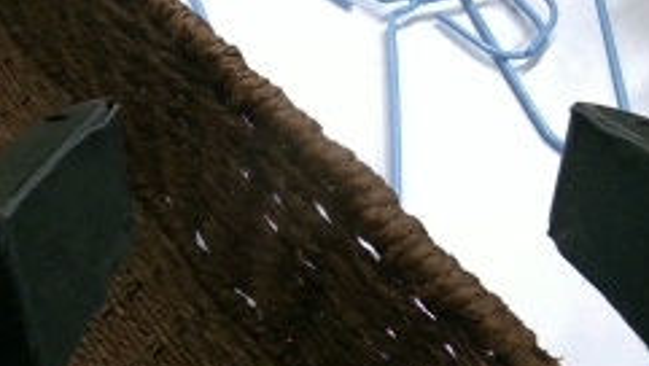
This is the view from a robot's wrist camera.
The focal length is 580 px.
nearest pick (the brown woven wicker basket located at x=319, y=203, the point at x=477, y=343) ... the point at x=477, y=343
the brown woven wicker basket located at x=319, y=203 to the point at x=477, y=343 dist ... 5 centimetres
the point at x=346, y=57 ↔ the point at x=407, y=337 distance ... 20 centimetres
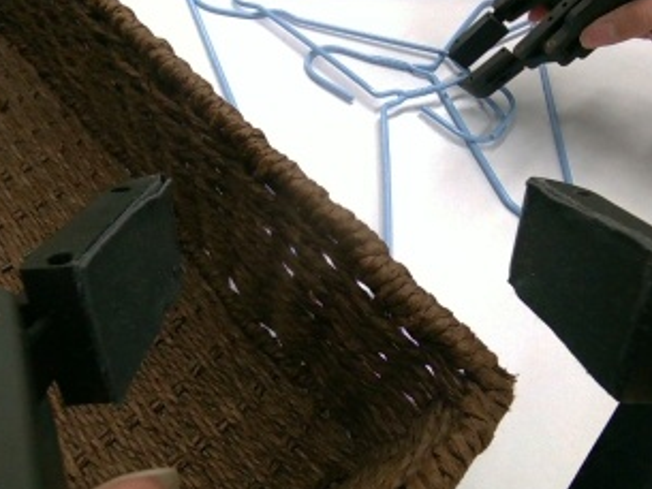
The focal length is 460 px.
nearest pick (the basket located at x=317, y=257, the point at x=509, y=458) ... the basket located at x=317, y=257
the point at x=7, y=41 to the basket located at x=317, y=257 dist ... 29 centimetres
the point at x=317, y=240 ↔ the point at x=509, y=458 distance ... 16 centimetres
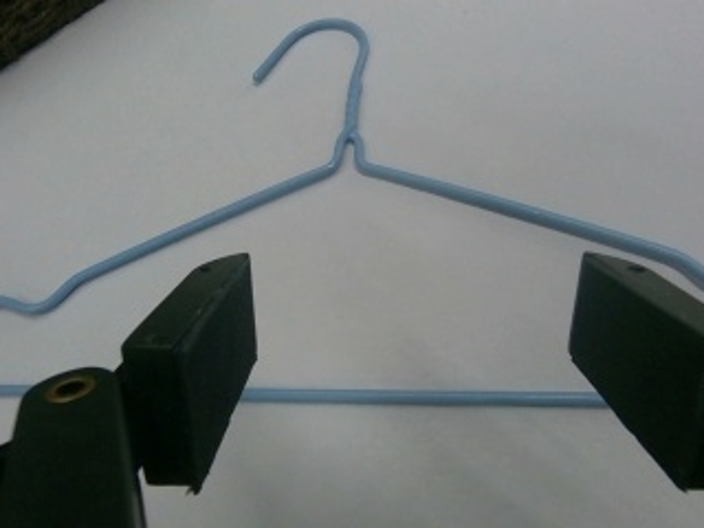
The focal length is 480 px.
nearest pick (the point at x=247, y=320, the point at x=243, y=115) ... the point at x=247, y=320
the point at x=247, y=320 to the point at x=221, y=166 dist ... 16 centimetres
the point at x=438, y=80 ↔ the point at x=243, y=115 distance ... 10 centimetres
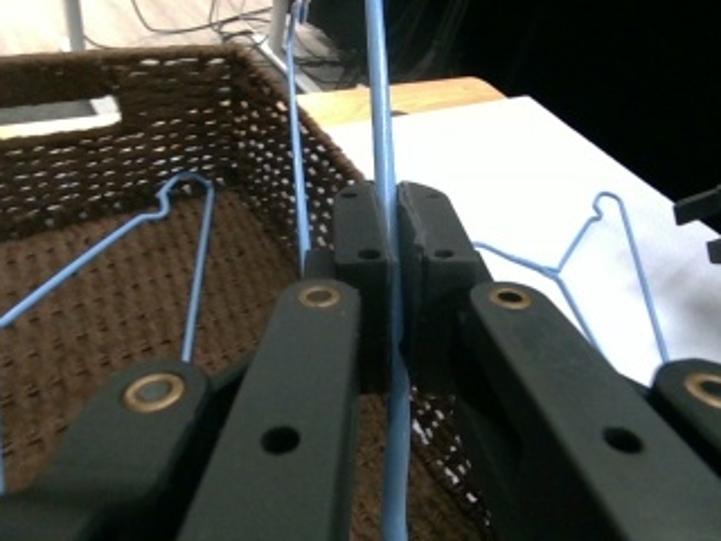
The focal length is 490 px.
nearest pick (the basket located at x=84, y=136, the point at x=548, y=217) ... the basket located at x=84, y=136
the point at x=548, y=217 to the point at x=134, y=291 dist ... 42 centimetres
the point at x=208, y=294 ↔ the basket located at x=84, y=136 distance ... 13 centimetres
